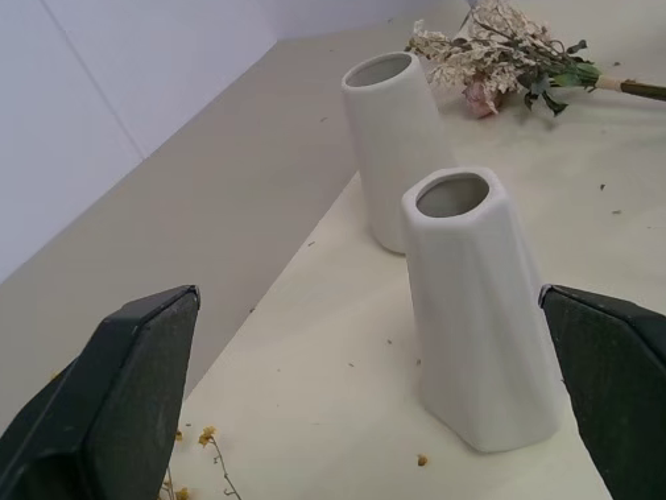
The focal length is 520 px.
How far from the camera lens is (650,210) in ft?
1.193

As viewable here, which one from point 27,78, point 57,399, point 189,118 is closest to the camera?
point 57,399

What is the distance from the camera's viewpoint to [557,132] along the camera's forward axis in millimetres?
470

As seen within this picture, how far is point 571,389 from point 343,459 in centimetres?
23.0

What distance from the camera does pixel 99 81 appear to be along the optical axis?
711 millimetres

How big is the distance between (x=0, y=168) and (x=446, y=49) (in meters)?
0.529

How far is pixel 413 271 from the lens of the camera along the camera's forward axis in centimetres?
22.5

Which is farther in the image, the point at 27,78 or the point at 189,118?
the point at 189,118

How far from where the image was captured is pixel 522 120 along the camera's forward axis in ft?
1.650

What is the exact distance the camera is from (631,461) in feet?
0.248

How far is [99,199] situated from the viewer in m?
0.727

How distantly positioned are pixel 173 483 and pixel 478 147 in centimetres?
38.3

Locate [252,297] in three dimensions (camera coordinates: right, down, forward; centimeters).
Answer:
(-6.9, 4.1, 44.5)

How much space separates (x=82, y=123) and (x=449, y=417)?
0.639 m

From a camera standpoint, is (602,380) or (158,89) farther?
(158,89)

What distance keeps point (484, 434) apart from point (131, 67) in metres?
0.710

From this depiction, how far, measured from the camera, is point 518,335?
0.788ft

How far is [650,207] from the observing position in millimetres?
366

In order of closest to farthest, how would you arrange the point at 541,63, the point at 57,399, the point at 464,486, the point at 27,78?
1. the point at 57,399
2. the point at 464,486
3. the point at 541,63
4. the point at 27,78

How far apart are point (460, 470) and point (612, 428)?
0.697 ft

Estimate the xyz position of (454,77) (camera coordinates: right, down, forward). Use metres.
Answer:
(0.119, -0.170, 0.517)

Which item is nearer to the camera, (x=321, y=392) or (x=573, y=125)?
(x=321, y=392)

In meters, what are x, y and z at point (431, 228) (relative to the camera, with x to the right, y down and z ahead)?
(0.039, -0.008, 0.207)
